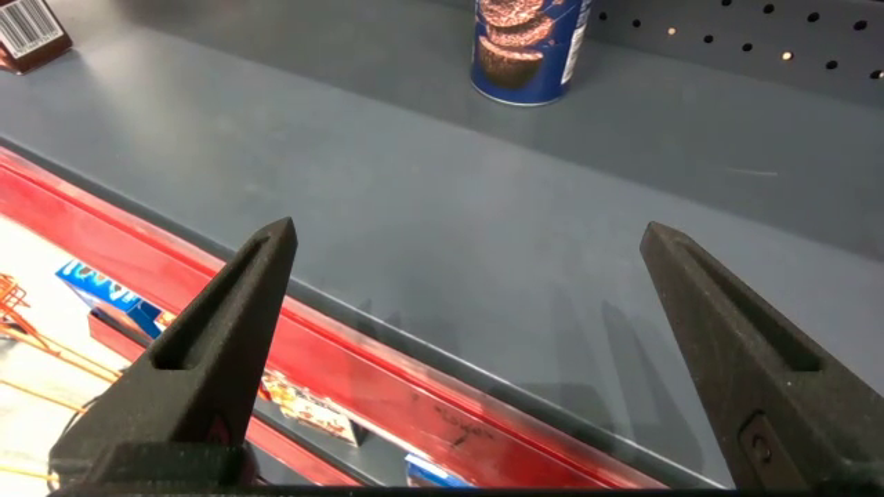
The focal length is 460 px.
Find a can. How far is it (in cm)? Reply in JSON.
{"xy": [529, 29], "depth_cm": 25.6}
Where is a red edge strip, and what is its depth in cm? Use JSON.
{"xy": [437, 416], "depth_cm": 17.7}
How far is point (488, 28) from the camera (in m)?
0.265
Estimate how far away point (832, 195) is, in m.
0.253
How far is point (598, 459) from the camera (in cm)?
15.9
